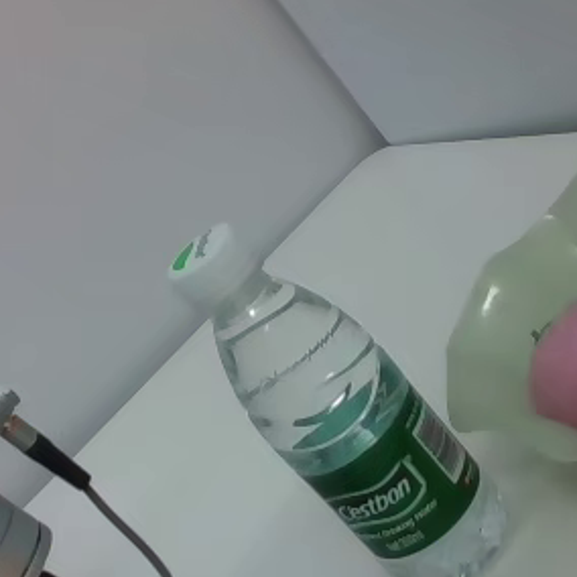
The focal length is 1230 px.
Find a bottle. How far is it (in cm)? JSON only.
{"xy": [326, 395], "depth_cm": 46.9}
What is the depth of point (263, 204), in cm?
97.6
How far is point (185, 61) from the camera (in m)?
0.922
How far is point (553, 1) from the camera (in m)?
0.701
